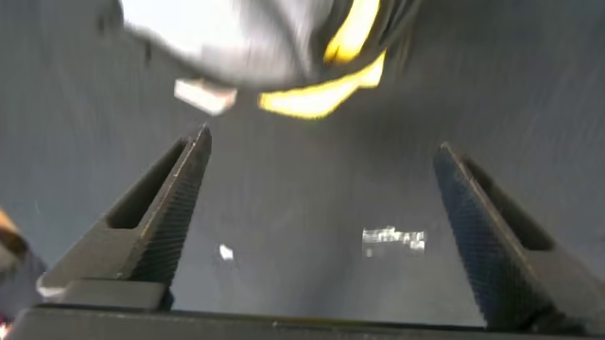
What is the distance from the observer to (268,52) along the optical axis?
0.211m

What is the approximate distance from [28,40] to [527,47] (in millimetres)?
354

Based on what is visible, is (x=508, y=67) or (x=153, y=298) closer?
(x=153, y=298)

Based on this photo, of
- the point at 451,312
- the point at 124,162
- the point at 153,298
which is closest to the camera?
the point at 153,298

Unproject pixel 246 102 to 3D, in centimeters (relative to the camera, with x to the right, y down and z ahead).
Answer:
(-3.9, -5.1, 23.4)

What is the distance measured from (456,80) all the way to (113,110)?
0.266 meters

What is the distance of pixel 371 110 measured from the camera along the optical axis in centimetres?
22.5

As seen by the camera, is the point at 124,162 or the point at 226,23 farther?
the point at 124,162

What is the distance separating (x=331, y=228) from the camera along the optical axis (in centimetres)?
28.8

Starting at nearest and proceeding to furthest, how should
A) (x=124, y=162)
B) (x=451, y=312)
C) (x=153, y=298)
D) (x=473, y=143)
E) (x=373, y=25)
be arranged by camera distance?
(x=153, y=298) → (x=373, y=25) → (x=473, y=143) → (x=124, y=162) → (x=451, y=312)

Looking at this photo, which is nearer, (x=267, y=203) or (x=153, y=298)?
(x=153, y=298)

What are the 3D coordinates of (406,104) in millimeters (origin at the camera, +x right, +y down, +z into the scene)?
(78, -46, 218)

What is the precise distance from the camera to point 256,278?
341 millimetres

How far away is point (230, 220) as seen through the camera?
300mm

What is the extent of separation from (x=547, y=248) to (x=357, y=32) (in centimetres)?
16.5

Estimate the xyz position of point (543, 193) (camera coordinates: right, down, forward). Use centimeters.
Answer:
(19.7, 2.0, 24.1)

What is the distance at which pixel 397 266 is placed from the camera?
30.3 cm

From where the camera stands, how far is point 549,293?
6.7 cm

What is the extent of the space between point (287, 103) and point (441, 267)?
0.719 feet

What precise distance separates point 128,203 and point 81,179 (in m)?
0.274

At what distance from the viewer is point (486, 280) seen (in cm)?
8.7

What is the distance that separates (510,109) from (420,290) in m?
0.201

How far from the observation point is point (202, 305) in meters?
0.387
